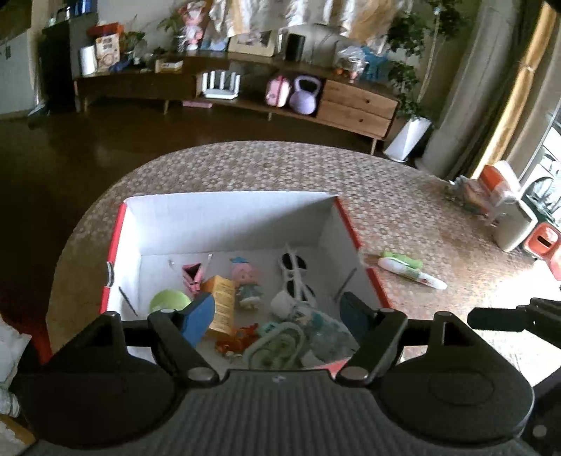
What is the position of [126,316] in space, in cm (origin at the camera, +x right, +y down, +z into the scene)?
(-16.6, 9.1, 24.4)

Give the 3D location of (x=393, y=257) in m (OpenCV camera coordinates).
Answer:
(0.198, 0.041, 0.417)

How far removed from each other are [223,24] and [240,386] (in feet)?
6.48

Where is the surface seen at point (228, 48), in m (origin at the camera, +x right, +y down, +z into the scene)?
(-0.353, -1.342, 1.544)

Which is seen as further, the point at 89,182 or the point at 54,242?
the point at 89,182

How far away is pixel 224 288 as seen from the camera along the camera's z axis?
304 mm

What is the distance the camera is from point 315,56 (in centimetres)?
159.5

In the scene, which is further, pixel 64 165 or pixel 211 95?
pixel 211 95

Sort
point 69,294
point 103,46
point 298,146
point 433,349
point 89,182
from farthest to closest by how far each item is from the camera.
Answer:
1. point 103,46
2. point 89,182
3. point 298,146
4. point 69,294
5. point 433,349

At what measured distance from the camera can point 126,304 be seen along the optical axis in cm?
25.2

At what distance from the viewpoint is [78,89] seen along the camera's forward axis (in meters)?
1.47

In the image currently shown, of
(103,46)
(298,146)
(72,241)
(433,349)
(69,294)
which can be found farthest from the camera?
(103,46)

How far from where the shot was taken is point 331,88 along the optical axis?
145.9 cm

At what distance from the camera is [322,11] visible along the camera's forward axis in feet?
4.02

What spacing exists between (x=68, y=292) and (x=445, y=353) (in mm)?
419

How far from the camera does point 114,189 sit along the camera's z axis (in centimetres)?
43.2

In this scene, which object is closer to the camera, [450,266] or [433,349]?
[433,349]

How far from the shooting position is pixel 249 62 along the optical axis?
1457mm

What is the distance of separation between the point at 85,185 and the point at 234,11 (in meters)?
1.45

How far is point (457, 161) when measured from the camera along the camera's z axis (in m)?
1.51

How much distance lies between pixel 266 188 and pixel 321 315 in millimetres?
286

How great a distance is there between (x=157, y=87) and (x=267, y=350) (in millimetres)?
1913

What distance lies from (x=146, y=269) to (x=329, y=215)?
0.27 metres
